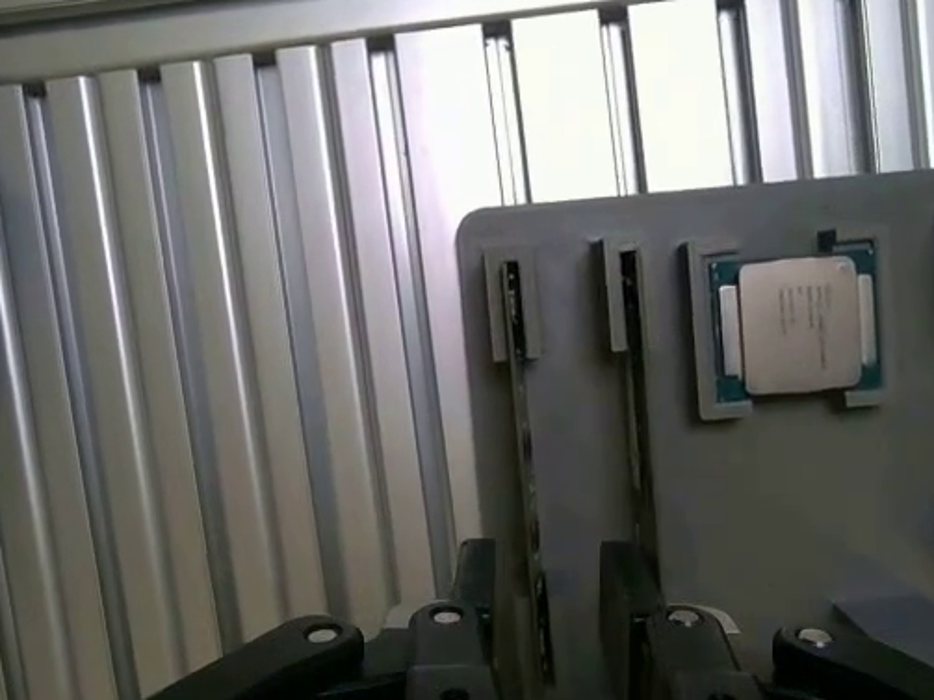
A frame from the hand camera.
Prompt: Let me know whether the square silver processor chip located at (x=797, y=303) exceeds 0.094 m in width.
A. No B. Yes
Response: A.

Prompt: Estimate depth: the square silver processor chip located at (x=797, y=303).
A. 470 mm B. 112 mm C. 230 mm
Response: C.

